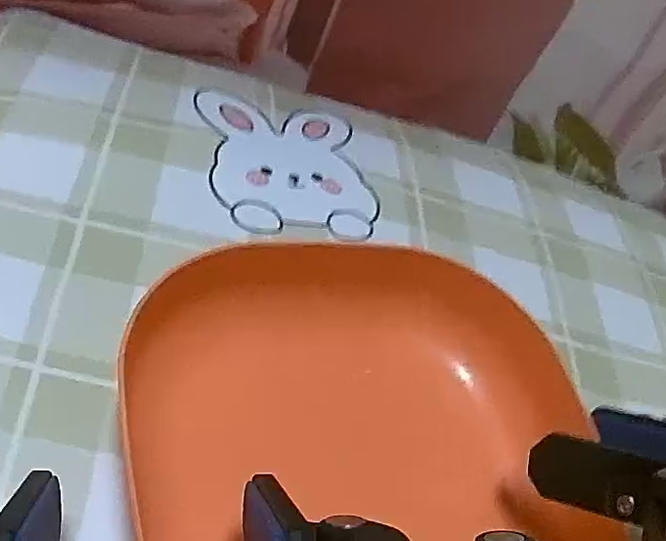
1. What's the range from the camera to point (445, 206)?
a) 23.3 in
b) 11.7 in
b
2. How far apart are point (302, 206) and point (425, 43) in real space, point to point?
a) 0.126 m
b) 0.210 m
a
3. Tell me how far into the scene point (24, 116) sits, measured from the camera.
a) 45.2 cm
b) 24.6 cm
b
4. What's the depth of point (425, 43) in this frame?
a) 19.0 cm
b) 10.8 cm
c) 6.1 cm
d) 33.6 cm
d
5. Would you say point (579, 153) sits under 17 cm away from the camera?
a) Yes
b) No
b
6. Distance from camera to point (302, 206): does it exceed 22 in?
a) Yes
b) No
b
